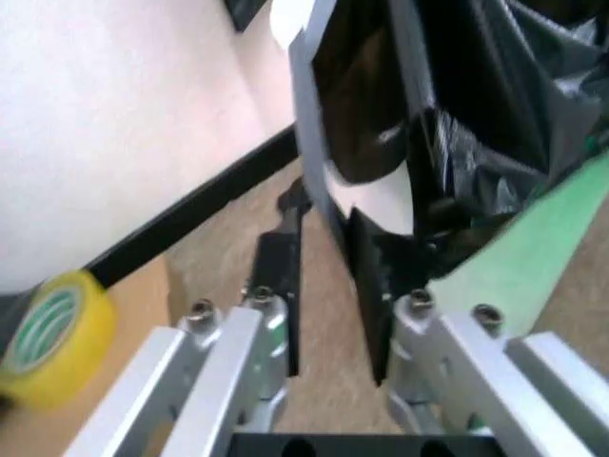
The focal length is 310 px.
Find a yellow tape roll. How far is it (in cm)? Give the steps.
Location: (62, 338)
Edges: (22, 321), (100, 361)
Size in pixels = sqrt((100 - 22)^2 + (361 - 321)^2) = 88 px
Real size: about 10.2 cm
Distance from the camera = focal length * real size / size in pixels = 310 * 10.2 / 88 = 35.9 cm
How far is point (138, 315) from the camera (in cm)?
38.6
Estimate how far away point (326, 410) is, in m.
0.338
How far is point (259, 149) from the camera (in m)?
0.544
